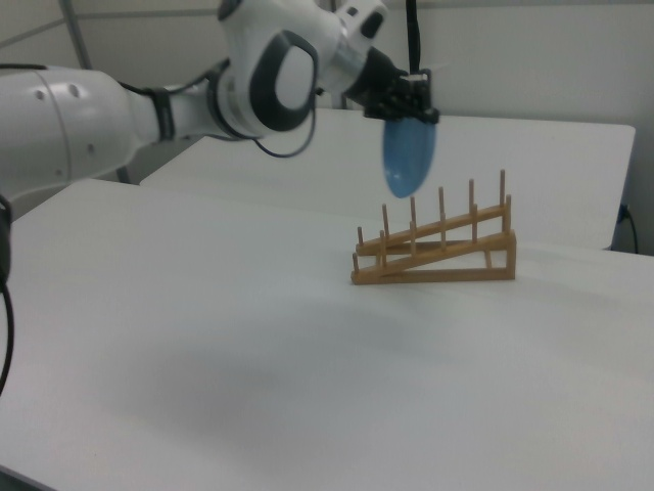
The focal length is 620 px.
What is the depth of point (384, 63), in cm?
82.5
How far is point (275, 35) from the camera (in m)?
0.715
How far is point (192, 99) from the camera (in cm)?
77.7
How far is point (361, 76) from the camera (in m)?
0.814
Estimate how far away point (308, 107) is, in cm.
74.2
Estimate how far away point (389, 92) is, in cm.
86.5
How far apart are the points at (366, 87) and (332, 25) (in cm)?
9.6
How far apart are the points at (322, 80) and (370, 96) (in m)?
0.077
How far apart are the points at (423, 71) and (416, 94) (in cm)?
5.7
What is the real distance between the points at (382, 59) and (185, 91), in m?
0.262
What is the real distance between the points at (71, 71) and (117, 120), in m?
0.063
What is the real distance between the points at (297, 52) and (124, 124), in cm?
22.5
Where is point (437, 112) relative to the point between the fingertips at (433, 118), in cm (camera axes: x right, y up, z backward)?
0.3, 0.6, 1.6
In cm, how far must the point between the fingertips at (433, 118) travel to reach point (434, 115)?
2.1
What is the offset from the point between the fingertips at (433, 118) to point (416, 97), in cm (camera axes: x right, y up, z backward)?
-3.1, 2.3, 3.5
